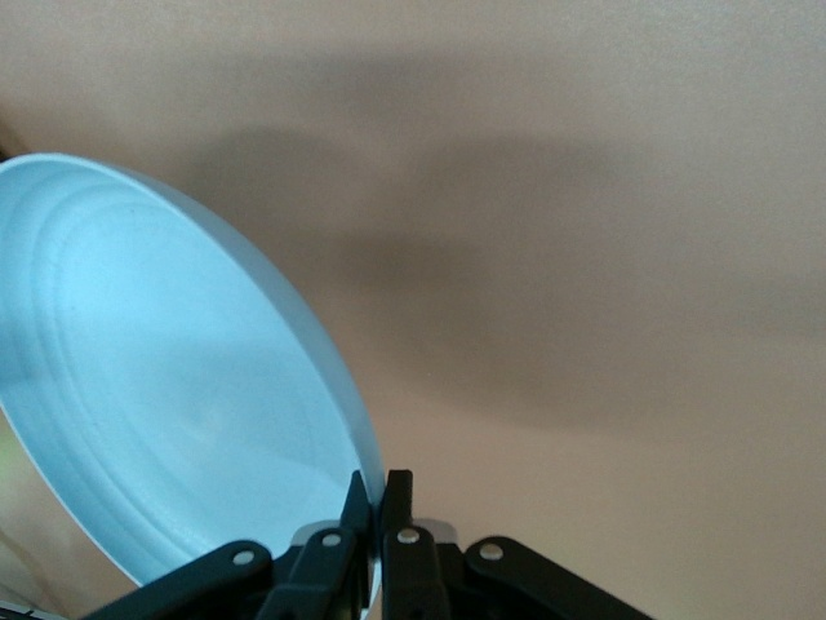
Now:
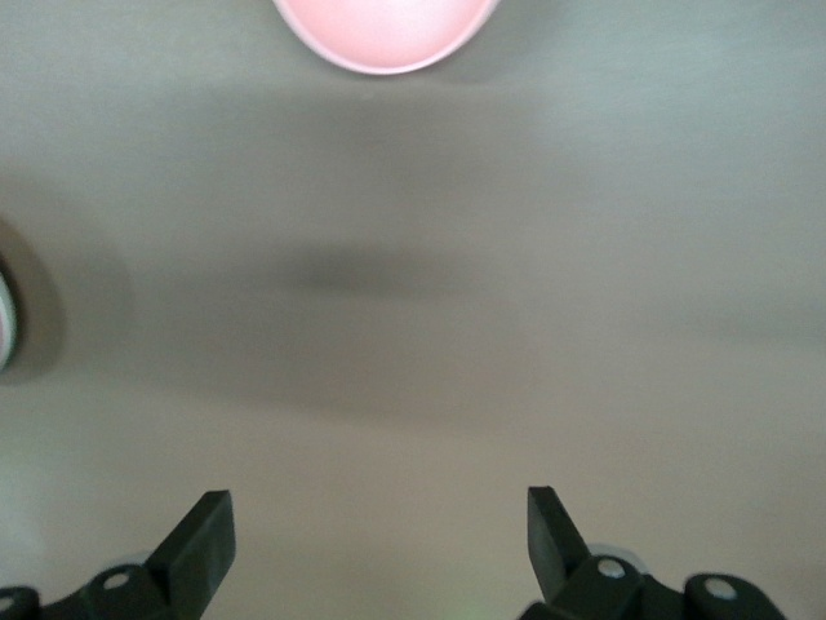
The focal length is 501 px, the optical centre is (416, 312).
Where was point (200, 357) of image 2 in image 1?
hidden
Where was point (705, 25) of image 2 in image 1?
out of view
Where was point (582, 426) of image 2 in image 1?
[727, 375]
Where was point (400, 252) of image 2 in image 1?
[503, 154]
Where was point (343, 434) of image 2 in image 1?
[424, 385]
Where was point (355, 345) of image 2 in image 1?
[441, 278]
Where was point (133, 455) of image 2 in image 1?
hidden
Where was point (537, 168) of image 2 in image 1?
[704, 21]
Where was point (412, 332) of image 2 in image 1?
[513, 259]
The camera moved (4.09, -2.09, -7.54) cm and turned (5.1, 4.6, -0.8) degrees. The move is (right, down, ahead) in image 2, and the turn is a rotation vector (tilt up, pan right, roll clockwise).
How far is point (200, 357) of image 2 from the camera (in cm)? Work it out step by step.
In image 1: hidden, so can't triangulate
Estimated depth ≈ 45.6 cm
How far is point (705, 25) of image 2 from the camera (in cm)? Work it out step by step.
In image 1: out of view, so can't triangulate
Estimated depth ≈ 29.5 cm
